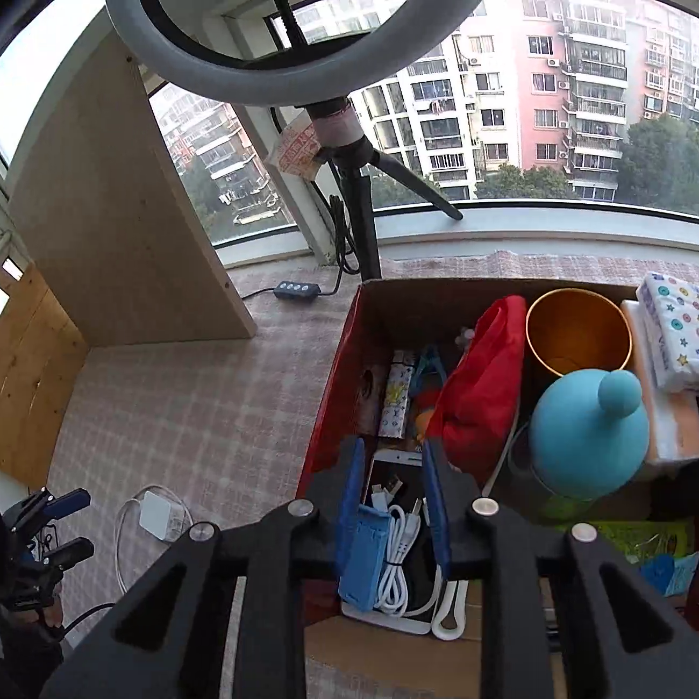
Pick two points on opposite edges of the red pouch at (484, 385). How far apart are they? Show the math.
Real span: about 3.7 cm
Opposite edges: (451, 372), (519, 399)
Span in pixels = sqrt((519 - 451)^2 + (399 - 372)^2) = 73 px
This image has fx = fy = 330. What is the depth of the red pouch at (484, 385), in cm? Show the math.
Distance = focal length * real span / span in pixels = 330 * 3.7 / 73 = 16.7 cm
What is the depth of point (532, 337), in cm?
21.2
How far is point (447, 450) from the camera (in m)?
0.16
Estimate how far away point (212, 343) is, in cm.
37.8
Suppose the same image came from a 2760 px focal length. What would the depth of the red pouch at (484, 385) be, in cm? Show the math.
Distance = focal length * real span / span in pixels = 2760 * 3.7 / 73 = 139.9 cm
